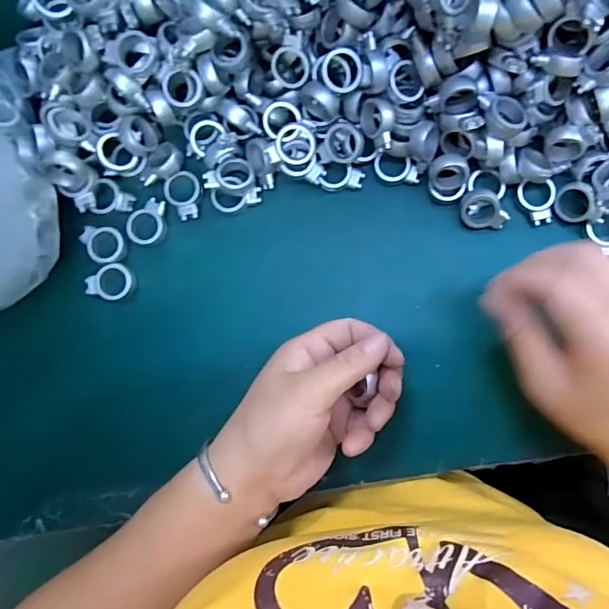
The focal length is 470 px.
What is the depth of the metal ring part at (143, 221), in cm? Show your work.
Edges: (150, 198), (150, 244)
Actual size ≈ 3.3 cm
Apparent size = 244 - 198 = 46 px
Depth = focal length * actual size / apparent size = 470 * 3.3 / 46 = 33.7 cm
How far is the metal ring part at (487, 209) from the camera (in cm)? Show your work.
Edges: (459, 215), (508, 215)
Actual size ≈ 3.4 cm
Apparent size = 508 - 459 = 49 px
Depth = focal length * actual size / apparent size = 470 * 3.4 / 49 = 32.6 cm
